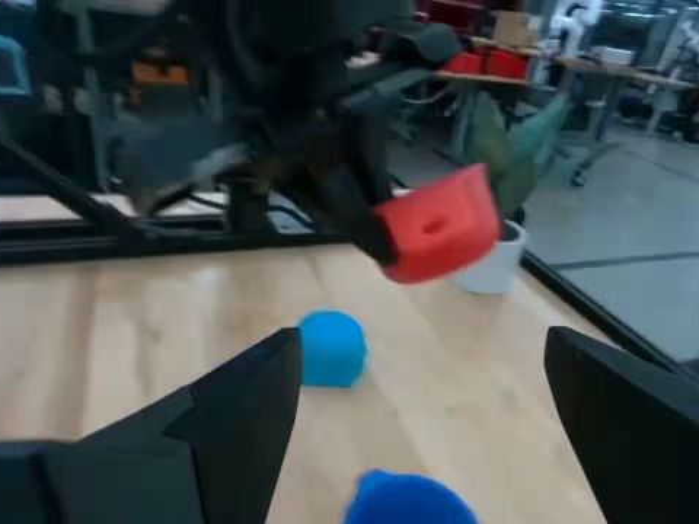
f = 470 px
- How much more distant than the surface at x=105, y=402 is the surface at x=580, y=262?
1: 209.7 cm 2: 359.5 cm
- 1
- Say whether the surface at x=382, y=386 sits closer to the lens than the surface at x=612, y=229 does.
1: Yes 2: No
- 1
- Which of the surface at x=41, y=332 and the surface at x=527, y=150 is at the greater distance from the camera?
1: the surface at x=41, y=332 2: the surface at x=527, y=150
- 2
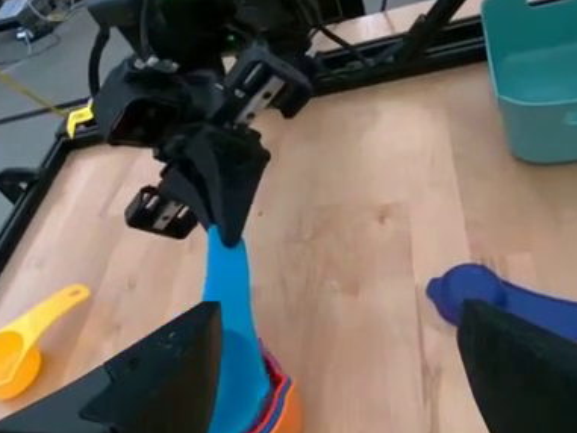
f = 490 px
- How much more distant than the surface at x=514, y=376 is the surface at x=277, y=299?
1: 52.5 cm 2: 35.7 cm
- 2
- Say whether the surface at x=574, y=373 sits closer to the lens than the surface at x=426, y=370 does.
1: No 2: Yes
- 2
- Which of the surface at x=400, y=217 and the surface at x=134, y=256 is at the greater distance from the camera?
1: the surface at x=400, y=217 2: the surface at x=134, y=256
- 2
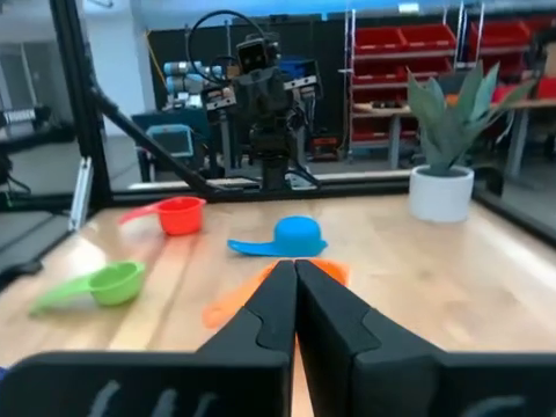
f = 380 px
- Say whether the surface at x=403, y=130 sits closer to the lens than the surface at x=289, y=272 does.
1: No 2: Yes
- 1
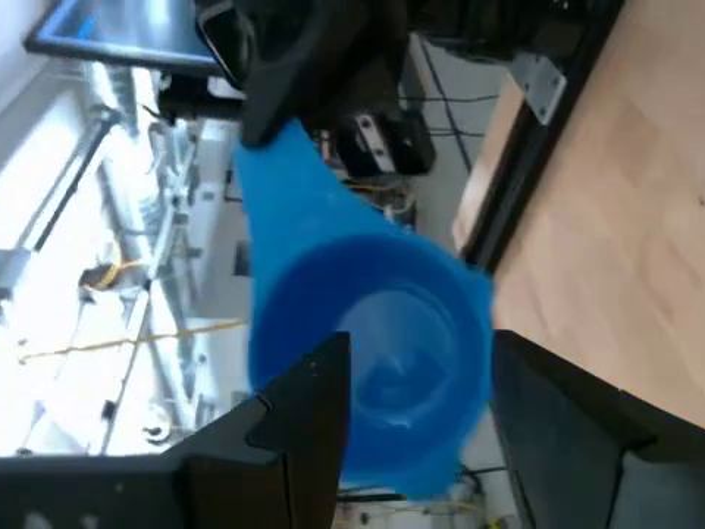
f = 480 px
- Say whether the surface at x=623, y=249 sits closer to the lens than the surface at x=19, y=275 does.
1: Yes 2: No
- 1
